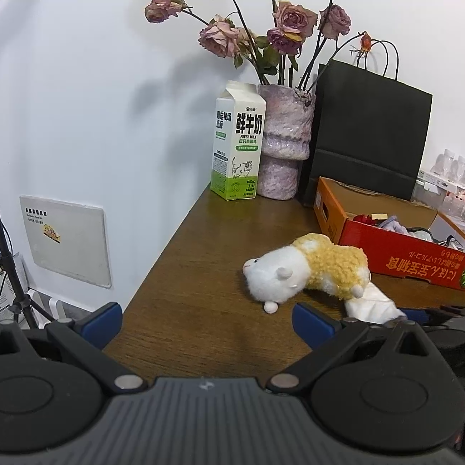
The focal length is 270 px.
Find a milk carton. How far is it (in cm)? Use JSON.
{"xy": [238, 142], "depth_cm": 46.7}
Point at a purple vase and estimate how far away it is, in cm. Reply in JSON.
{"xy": [284, 142], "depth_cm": 48.4}
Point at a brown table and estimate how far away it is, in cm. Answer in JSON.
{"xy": [209, 286], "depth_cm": 28.9}
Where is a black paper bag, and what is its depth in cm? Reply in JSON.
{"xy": [366, 132], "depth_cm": 44.5}
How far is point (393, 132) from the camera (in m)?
0.42
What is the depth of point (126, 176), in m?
0.73
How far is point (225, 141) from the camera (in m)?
0.48
